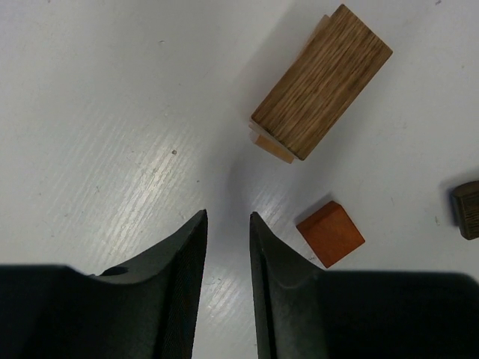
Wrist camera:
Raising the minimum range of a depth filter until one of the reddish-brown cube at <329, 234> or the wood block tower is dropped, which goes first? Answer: the wood block tower
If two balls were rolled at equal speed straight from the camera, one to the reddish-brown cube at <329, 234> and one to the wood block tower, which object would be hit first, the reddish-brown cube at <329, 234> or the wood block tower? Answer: the wood block tower
